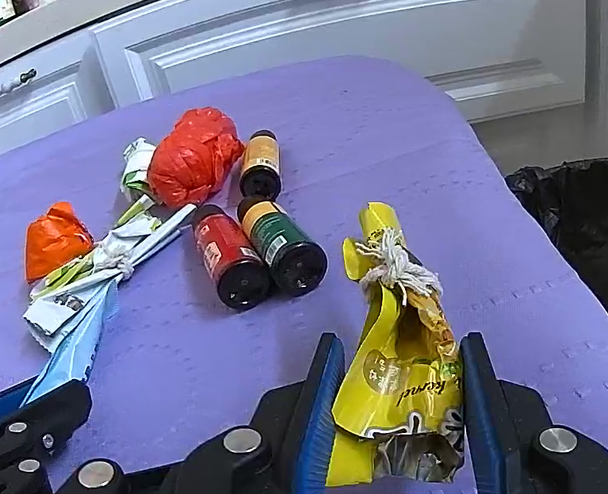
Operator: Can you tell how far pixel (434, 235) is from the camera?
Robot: about 20.7 centimetres
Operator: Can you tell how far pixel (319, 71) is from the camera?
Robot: about 45.8 centimetres
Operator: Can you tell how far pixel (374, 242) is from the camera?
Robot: about 13.5 centimetres
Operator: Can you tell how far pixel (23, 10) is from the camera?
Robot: about 71.4 centimetres
